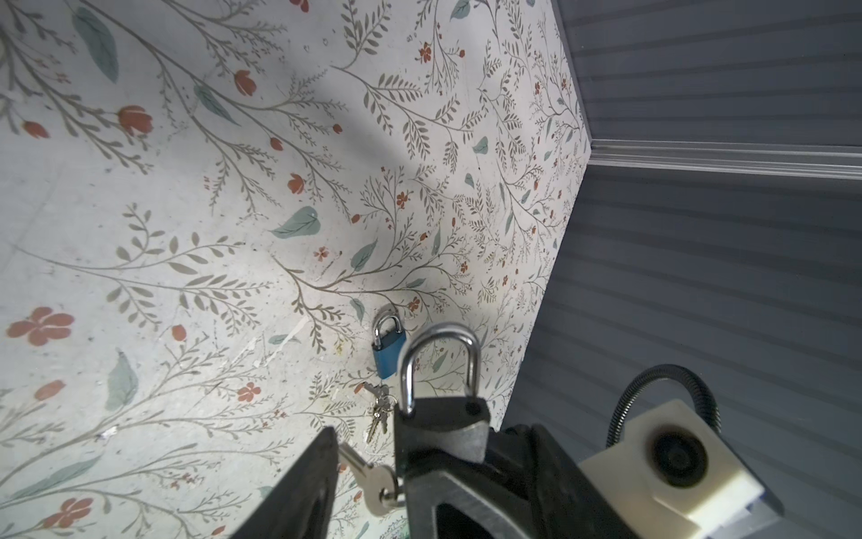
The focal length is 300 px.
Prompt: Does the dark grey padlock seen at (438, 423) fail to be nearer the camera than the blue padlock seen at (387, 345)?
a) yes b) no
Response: b

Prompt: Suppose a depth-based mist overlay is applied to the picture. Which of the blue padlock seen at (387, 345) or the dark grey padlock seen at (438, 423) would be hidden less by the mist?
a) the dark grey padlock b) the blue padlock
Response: a

